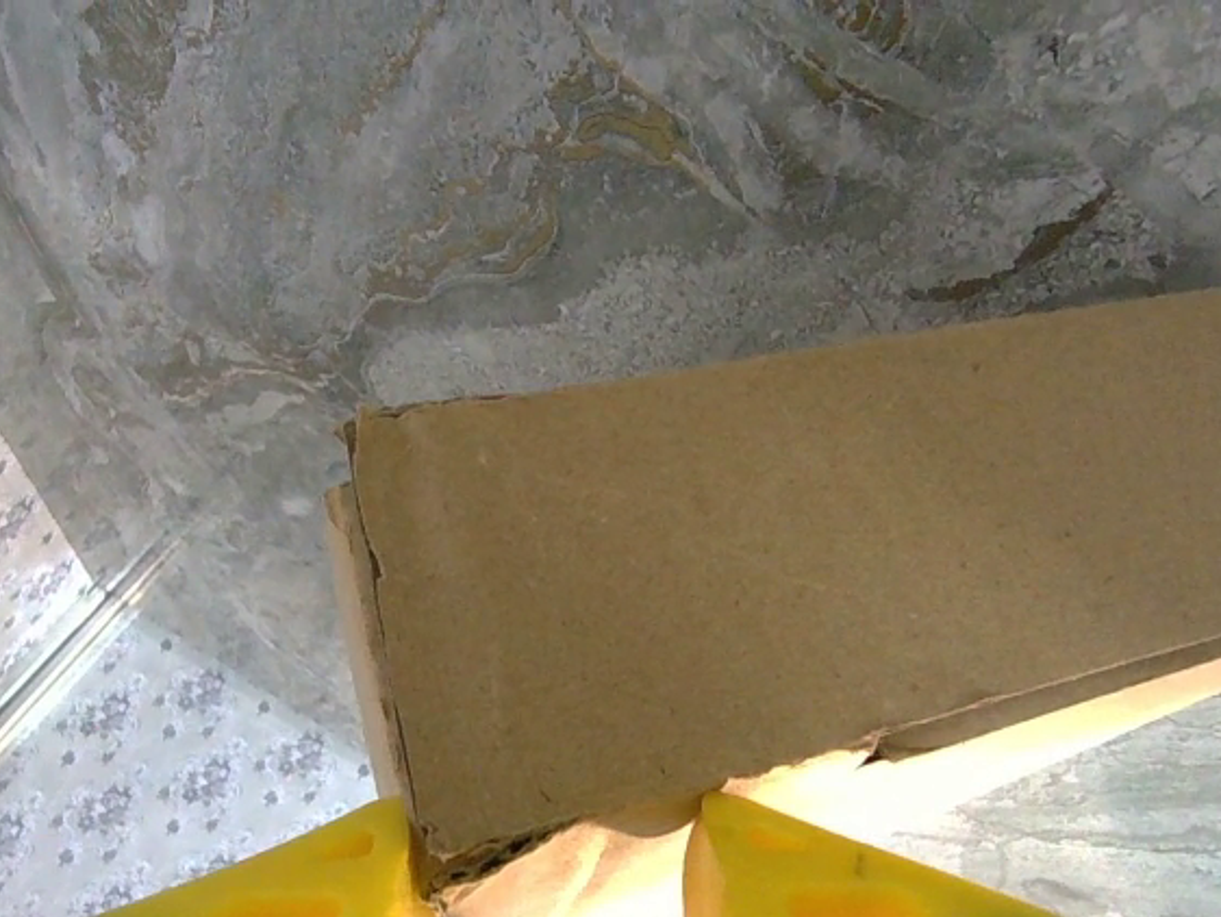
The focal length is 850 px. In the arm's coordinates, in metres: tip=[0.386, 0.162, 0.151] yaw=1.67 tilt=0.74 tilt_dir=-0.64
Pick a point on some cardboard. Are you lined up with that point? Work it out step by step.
Cardboard: at (926, 563)
Where the gripper would land, going straight down: (564, 843)
Gap right in the picture ~ 0.021 m
Gap up in the picture ~ 0.014 m
Picture right, in the arm's axes = (cos(yaw), sin(yaw)) = (cos(1.67), sin(1.67)) = (-0.099, 0.995)
Picture up, in the arm's axes = (-sin(yaw), cos(yaw)) = (-0.995, -0.099)
Move = gap right * picture right + gap up * picture up = 0.021 * (-0.099, 0.995) + 0.014 * (-0.995, -0.099) = (-0.016, 0.020) m
New position = tip + move = (0.386, 0.162) + (-0.016, 0.020) = (0.370, 0.182) m
Length of the move = sqrt((-0.016)**2 + 0.020**2) = 0.026 m
Lined up (within 0.02 m)? 0.026 >= 0.02, so no
